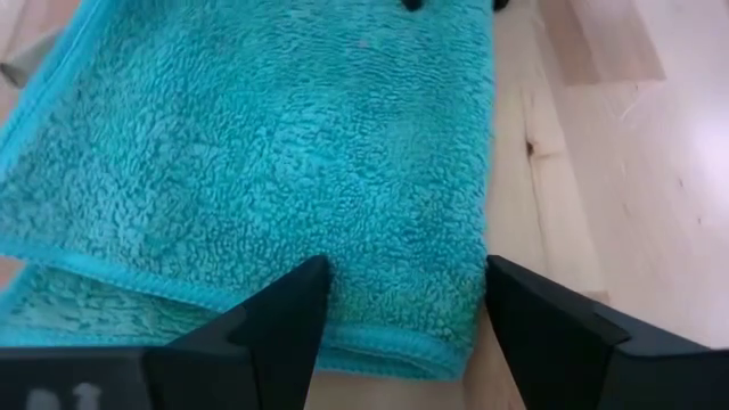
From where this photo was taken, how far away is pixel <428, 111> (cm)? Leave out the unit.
12.7
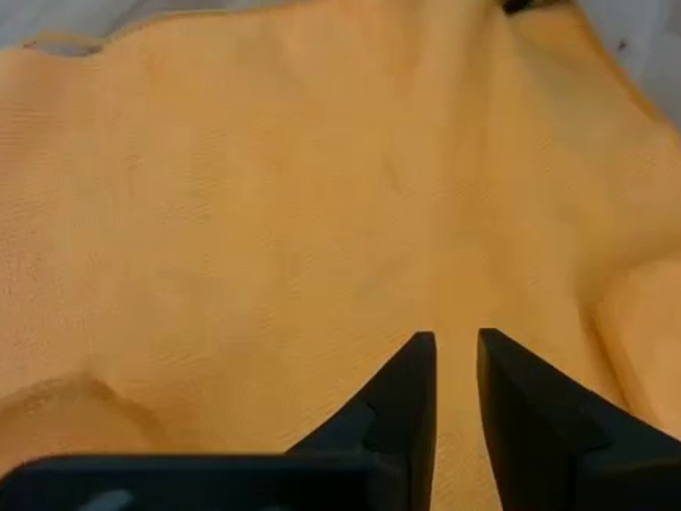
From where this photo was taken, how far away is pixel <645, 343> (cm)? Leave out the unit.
16.7
